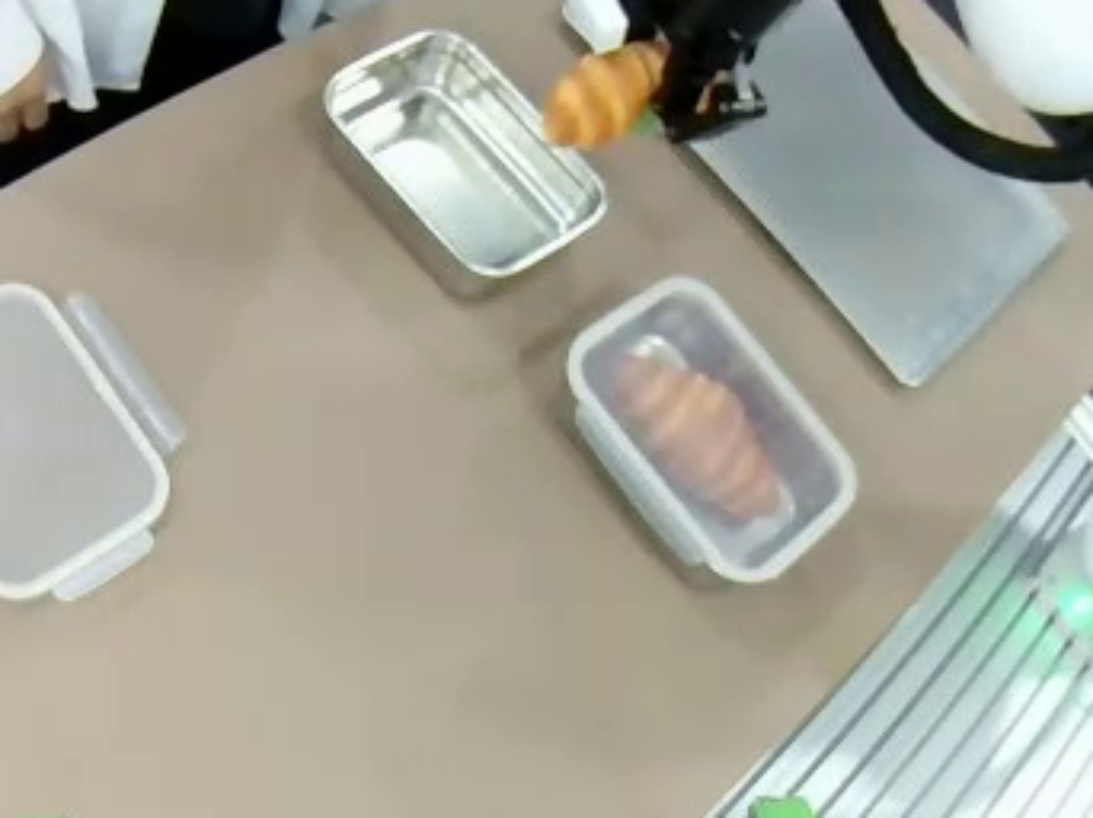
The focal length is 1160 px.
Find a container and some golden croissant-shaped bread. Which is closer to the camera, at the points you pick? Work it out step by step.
Container: pixel (439, 142), depth ≈ 80.5 cm
Golden croissant-shaped bread: pixel (602, 94), depth ≈ 61.9 cm
Compare the depths: 61.9 < 80.5
Closer to the camera: golden croissant-shaped bread
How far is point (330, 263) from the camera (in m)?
0.753
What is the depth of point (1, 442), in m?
0.663
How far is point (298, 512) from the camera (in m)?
0.693
